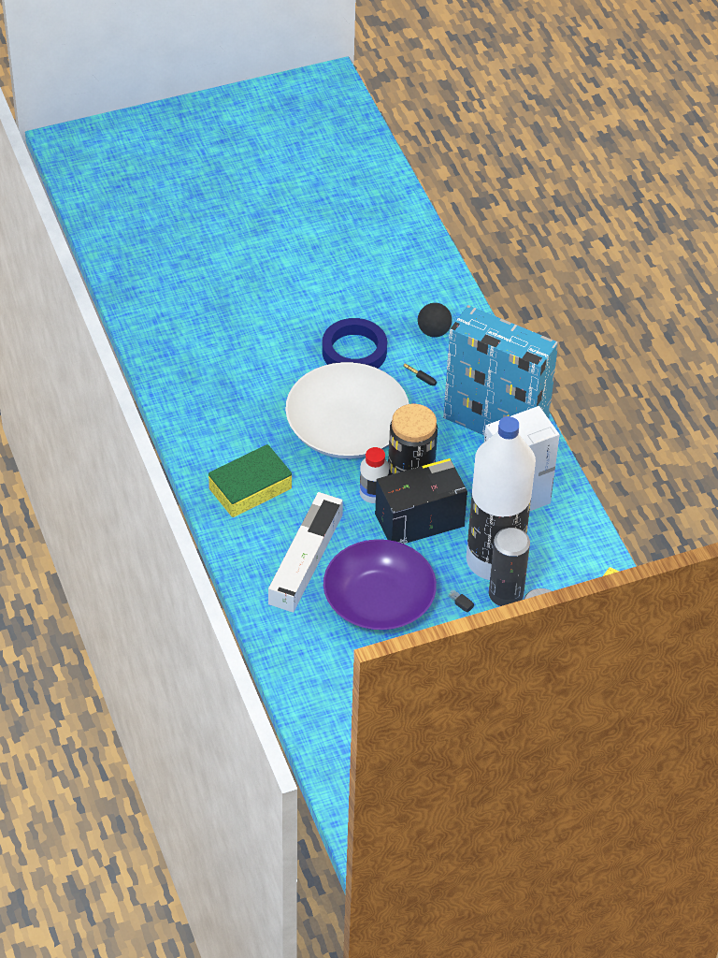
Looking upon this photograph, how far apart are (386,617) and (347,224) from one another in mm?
842

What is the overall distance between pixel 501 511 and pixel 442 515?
17.2cm

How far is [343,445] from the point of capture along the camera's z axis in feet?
12.617

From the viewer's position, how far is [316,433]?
385.9 cm

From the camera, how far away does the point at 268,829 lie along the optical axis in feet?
10.421

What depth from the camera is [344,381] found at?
3.908 meters

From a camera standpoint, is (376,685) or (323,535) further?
(323,535)

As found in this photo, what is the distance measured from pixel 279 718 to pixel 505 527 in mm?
437

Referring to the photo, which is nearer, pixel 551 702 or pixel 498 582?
pixel 551 702

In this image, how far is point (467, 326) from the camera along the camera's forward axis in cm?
373.5

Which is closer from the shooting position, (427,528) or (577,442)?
(427,528)

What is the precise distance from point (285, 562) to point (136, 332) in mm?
567

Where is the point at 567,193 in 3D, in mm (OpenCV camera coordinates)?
(459, -630, 5362)

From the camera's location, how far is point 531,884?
3445 millimetres

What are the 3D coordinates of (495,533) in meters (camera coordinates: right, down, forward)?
(0.201, 0.081, 3.599)

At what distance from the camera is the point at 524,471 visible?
11.517 feet

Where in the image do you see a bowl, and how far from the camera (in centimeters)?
(344,409), 389.5 centimeters

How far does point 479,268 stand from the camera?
5.206m
